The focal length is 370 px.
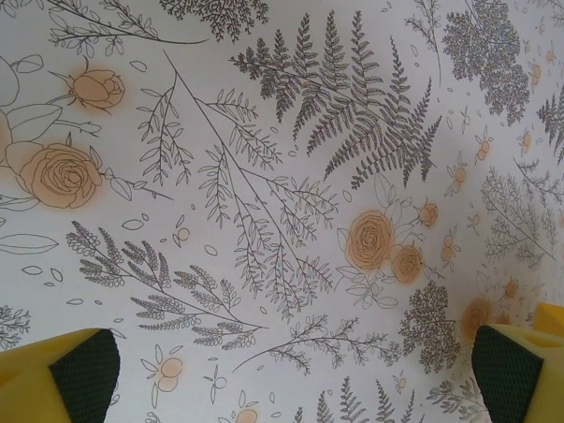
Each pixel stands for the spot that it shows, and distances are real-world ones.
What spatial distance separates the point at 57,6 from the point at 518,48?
329 millimetres

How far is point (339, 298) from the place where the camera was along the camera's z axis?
0.231m

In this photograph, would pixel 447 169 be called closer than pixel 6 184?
No

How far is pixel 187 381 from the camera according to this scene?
188 mm

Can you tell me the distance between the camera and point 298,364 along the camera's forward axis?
0.221 m

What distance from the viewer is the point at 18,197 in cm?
14.5

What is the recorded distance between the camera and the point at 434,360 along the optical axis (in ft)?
0.933

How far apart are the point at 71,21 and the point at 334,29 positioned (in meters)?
0.134

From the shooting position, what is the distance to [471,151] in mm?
280

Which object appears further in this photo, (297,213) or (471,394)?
(471,394)

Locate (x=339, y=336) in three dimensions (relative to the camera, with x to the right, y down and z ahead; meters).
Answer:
(0.037, 0.081, 0.235)

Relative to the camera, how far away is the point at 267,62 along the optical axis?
191mm

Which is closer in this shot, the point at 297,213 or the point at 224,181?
the point at 224,181

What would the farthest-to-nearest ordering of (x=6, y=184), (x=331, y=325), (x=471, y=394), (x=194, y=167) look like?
(x=471, y=394), (x=331, y=325), (x=194, y=167), (x=6, y=184)

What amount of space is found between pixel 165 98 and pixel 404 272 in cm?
19.2

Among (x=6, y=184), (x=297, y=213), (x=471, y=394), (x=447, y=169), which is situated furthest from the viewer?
(x=471, y=394)

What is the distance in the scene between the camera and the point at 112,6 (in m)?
0.154

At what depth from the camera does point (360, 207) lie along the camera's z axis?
0.231 m

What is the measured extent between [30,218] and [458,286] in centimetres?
28.8

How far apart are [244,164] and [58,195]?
8.5 cm

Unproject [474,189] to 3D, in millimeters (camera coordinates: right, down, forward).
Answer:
(154, -18, 287)

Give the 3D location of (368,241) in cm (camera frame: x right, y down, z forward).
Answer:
(5.7, 2.0, 23.8)
